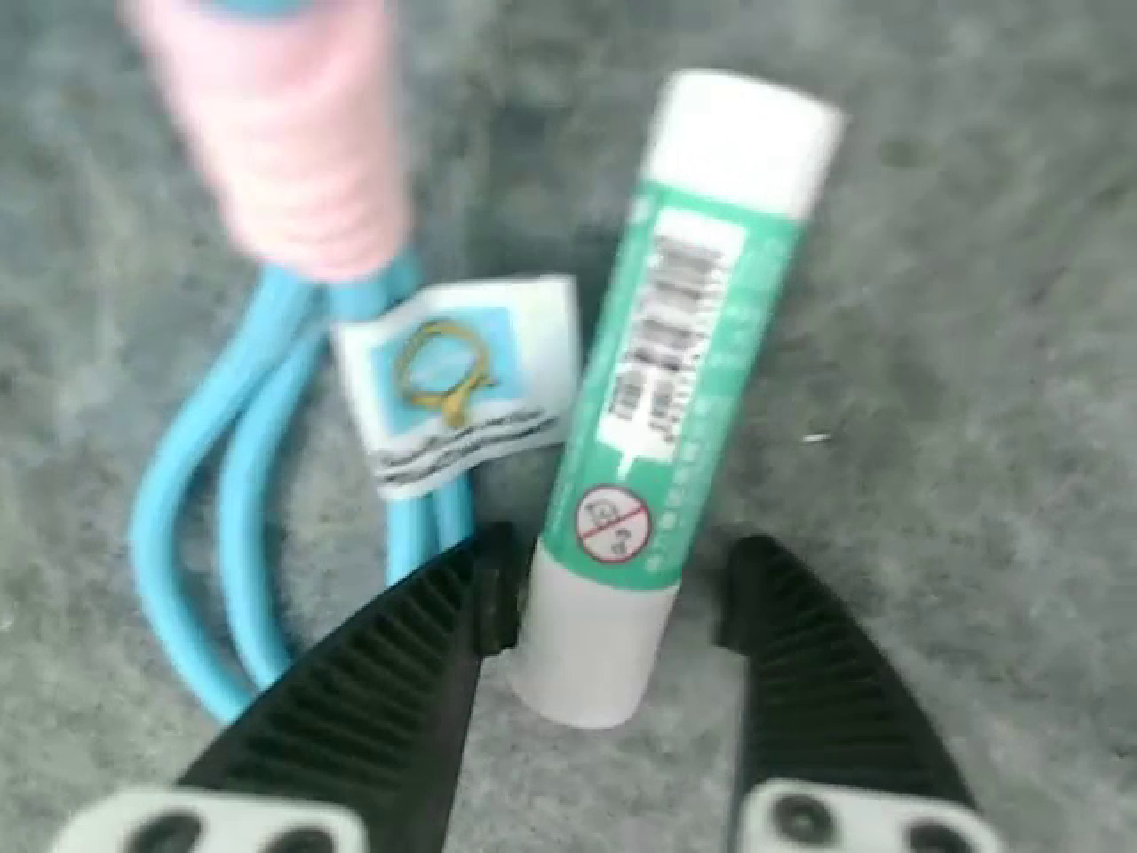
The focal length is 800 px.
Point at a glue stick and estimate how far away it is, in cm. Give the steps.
Location: (667, 393)
Edge pixels: (539, 714), (763, 81)
Size in the image = √((763 − 539)² + (714 − 81)²) = 671 px
True size ≈ 8.6 cm
Depth = focal length × true size ÷ size in the image = 800 × 8.6 ÷ 671 = 10.3 cm
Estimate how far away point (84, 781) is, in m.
0.136
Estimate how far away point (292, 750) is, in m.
0.084
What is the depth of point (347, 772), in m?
0.083
